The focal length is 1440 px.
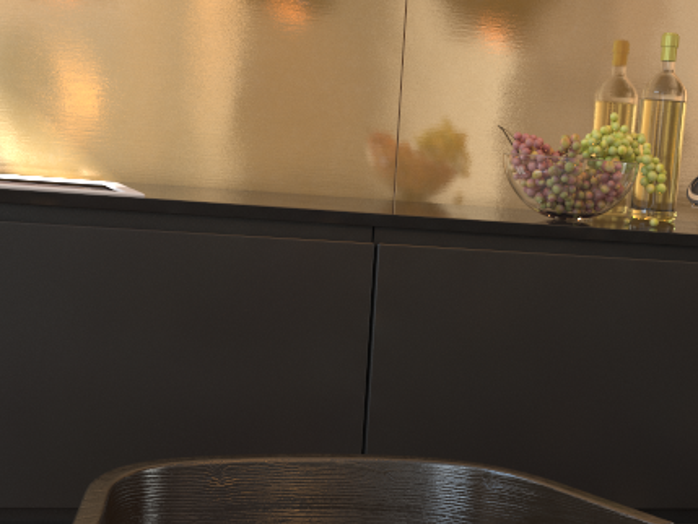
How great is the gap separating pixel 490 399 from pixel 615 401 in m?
0.20

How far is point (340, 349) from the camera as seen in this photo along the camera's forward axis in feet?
6.63

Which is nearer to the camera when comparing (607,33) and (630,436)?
(630,436)

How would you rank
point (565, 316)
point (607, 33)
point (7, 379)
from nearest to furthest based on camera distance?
point (7, 379) → point (565, 316) → point (607, 33)

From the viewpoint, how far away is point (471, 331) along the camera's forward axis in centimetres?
206

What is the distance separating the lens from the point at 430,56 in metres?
2.74

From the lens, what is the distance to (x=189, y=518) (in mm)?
1353

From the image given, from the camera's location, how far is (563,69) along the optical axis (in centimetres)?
280

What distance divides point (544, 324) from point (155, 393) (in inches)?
22.2

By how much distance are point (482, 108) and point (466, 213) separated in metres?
0.56

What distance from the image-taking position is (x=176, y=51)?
8.65 feet

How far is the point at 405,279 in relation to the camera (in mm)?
2031

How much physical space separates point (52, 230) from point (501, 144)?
1110 millimetres

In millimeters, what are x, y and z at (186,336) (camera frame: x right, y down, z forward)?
(-218, 101, 1969)

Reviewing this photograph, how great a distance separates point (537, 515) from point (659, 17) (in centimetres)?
169

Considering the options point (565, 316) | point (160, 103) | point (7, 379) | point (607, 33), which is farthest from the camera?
point (607, 33)

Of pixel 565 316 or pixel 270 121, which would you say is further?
pixel 270 121

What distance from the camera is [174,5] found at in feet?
8.63

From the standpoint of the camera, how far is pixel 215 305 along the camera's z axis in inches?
77.8

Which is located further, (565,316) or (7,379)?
(565,316)

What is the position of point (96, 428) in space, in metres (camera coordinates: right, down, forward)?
(-0.34, 0.22, 1.95)

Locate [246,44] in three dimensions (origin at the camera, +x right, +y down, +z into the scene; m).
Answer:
(-0.18, -0.38, 2.66)

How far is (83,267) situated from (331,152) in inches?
34.1
